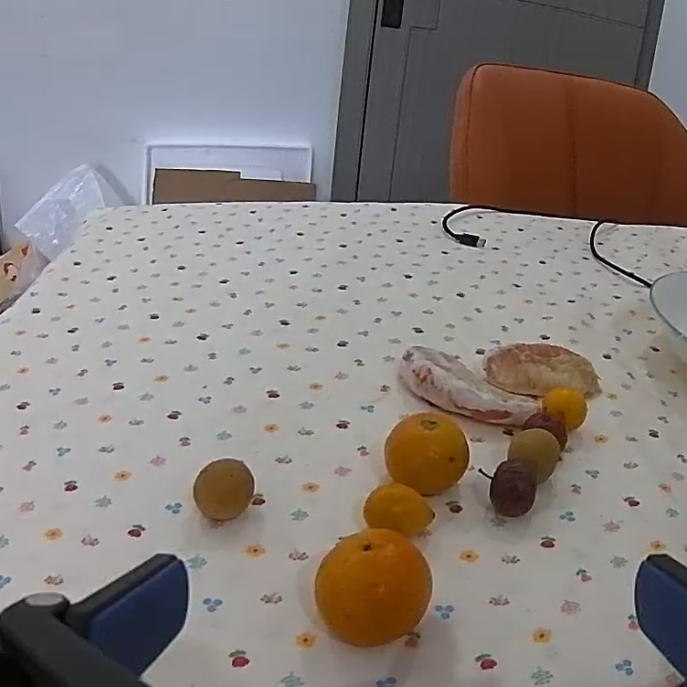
- Someone wants to drag the greenish-brown fruit at pixel (533, 453) to the small orange fruit at pixel (396, 510). Do they drag it right or left in the picture?
A) left B) right
- A
- Please say whether the small orange fruit at pixel (396, 510) appears left or right of the small yellow-orange fruit at pixel (565, 408) in the photo.
A) left B) right
- A
- Horizontal position check: is the brown round fruit at pixel (224, 490) right or left of the greenish-brown fruit at pixel (533, 453) in the image?
A) left B) right
- A
